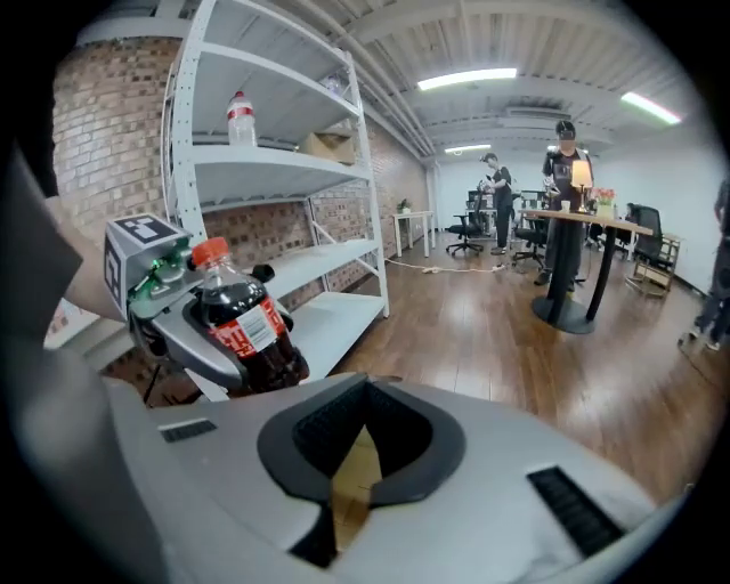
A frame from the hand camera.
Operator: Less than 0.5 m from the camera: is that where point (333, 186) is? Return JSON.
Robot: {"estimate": false}
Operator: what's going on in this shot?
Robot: A gripper is holding a dark soda next to a white metal shelving unit, with people and desks further back in a brick-walled office.
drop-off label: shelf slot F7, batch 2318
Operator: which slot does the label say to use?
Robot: Slot F7
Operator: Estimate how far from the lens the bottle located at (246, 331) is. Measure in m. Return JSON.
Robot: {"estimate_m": 0.126}
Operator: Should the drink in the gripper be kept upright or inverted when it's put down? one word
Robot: Upright
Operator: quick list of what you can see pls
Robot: Two bottles, a metal shelf, a cardboard box, a round-based table with a lit lamp, office chairs, desks and several people.
